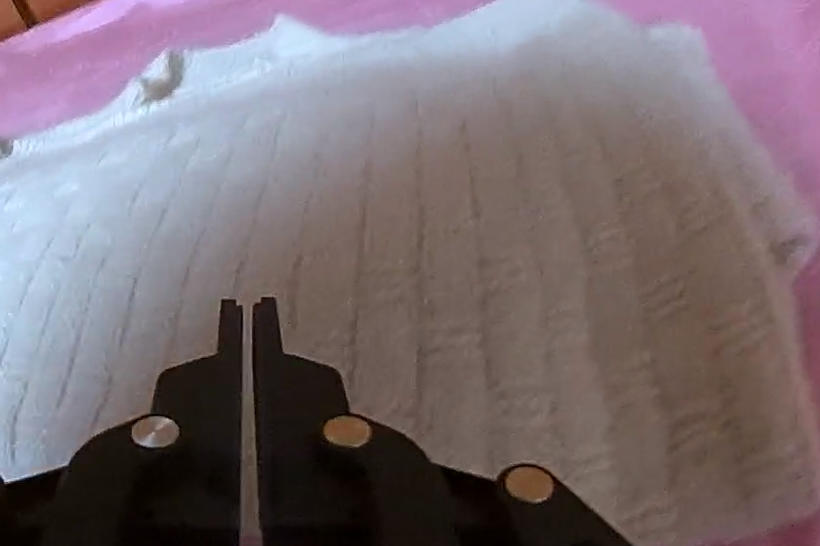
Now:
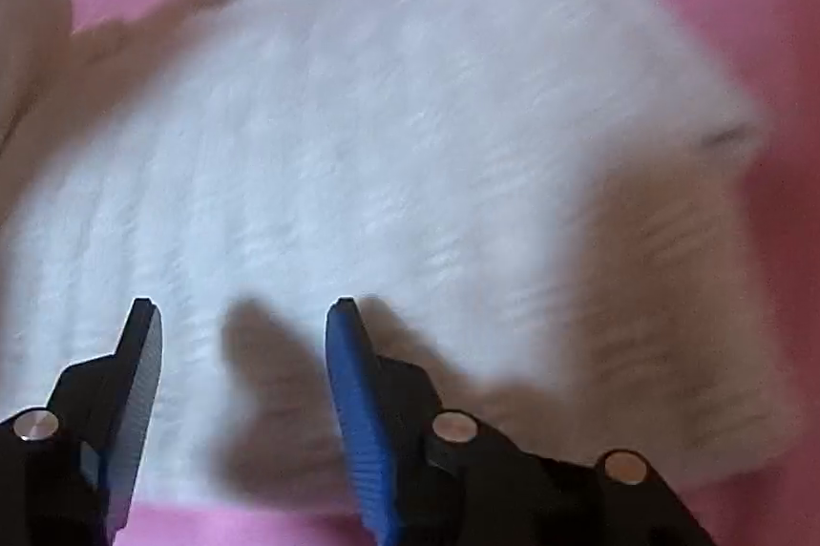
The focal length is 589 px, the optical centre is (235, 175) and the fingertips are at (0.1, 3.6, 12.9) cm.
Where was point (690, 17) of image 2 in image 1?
[754, 126]
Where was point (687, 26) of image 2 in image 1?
[756, 136]
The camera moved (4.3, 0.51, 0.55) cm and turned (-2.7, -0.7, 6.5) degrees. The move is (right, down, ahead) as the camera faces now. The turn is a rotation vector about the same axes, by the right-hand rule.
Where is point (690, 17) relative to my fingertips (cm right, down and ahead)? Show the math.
Match in image 1: (754, 126)
Lens distortion: too large to triangulate
Depth ≈ 15.6 cm
Right of the camera ≈ 16.1 cm
Down from the camera ≈ -5.6 cm
Offset = (right, down, depth) - fingertips = (16.1, -5.6, 15.6) - (0.1, 3.6, 12.9) = (16.0, -9.2, 2.7) cm
If I closed now, would that point be between the fingertips? no
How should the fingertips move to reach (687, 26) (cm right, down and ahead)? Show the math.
Match in image 1: (756, 136)
Lens distortion: too large to triangulate
Depth ≈ 15.3 cm
Right of the camera ≈ 15.6 cm
Down from the camera ≈ -5.1 cm
Offset = (right, down, depth) - fingertips = (15.6, -5.1, 15.3) - (0.1, 3.6, 12.9) = (15.5, -8.7, 2.4) cm
If I closed now, would that point be between the fingertips? no
